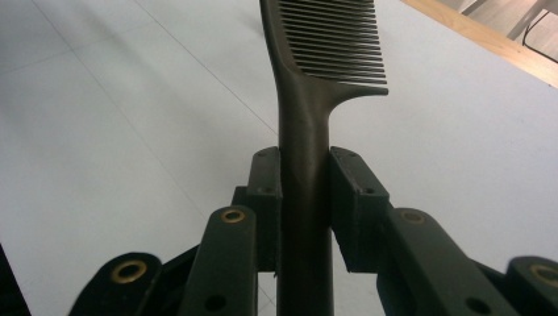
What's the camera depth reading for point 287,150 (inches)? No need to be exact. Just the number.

4

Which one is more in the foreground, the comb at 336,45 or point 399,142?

comb at 336,45

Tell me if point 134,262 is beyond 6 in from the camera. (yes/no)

No

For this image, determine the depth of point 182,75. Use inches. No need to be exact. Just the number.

11

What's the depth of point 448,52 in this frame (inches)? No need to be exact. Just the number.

14

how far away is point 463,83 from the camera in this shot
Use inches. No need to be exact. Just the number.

13

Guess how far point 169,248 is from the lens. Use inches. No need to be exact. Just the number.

8

